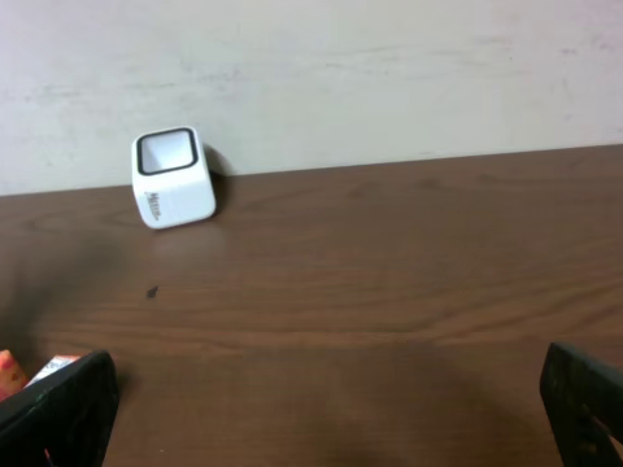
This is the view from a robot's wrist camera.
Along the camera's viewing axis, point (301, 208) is 0.510 meters out.
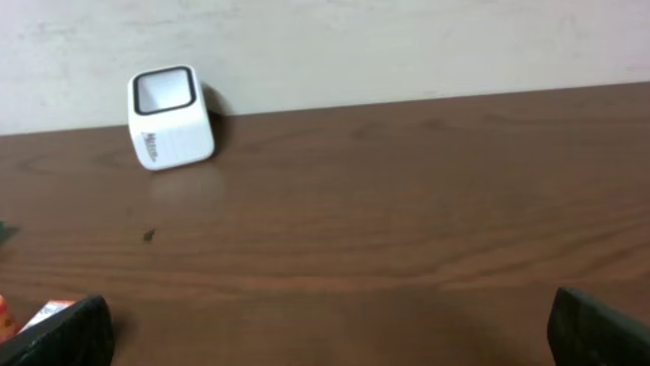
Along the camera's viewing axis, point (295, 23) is 0.547 meters out.
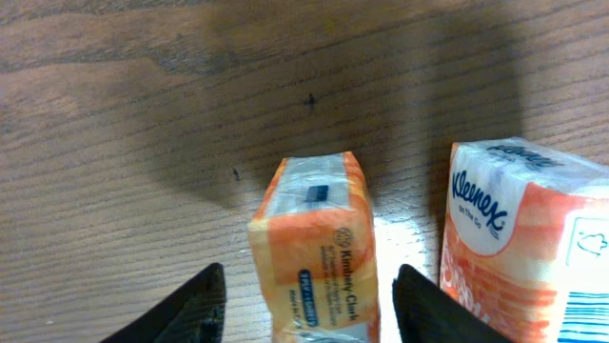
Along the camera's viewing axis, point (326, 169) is 0.090 meters out.
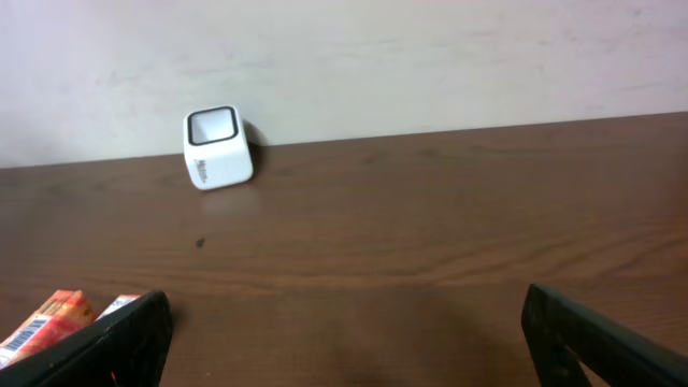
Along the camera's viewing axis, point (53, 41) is 0.548 meters out.
